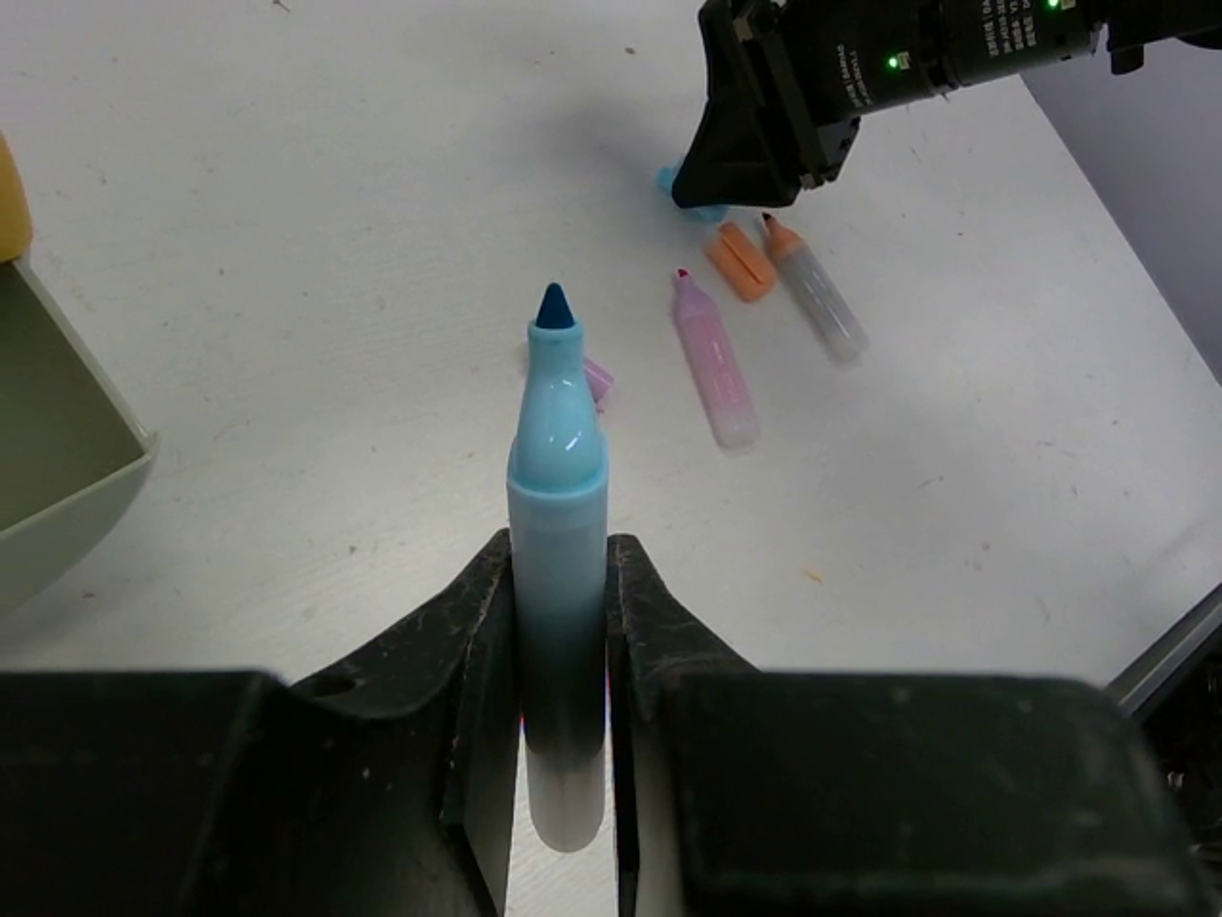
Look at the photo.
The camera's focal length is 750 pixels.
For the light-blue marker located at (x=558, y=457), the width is 1.4 cm.
